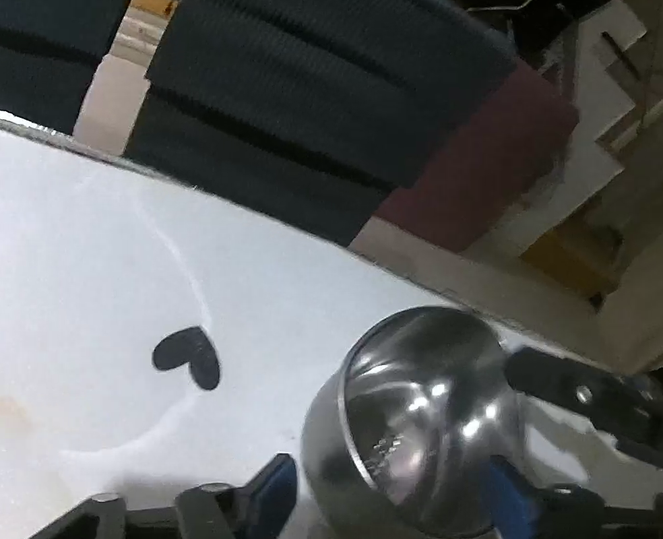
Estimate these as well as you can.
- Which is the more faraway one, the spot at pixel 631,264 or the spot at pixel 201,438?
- The farther one is the spot at pixel 631,264.
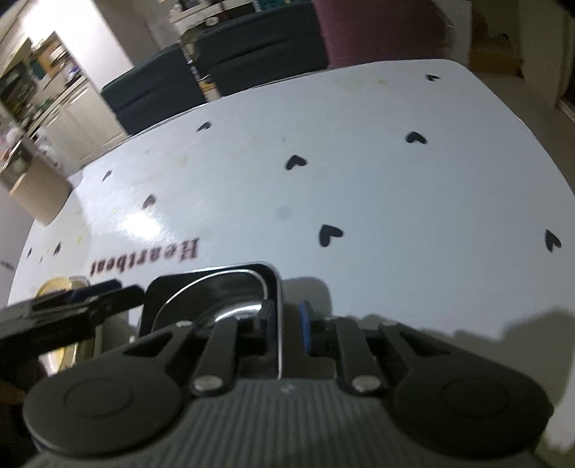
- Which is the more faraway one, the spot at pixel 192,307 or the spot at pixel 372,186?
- The farther one is the spot at pixel 372,186.
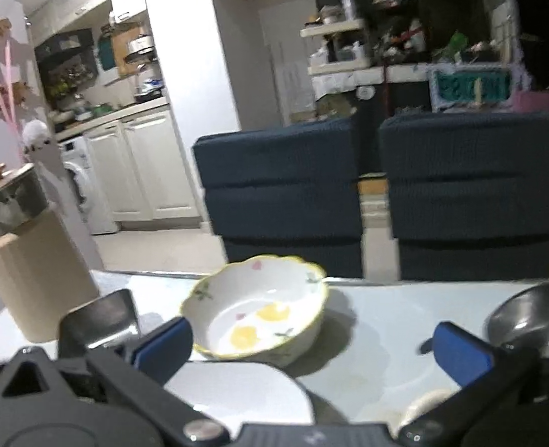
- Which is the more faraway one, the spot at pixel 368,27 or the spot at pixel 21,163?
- The farther one is the spot at pixel 368,27.
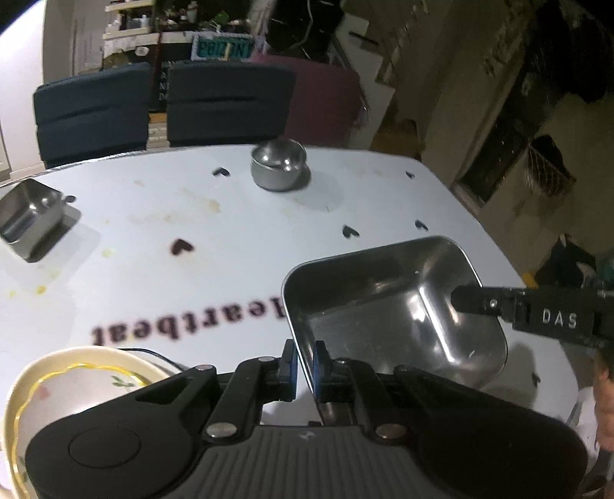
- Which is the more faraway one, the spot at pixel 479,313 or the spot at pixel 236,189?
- The farther one is the spot at pixel 236,189.
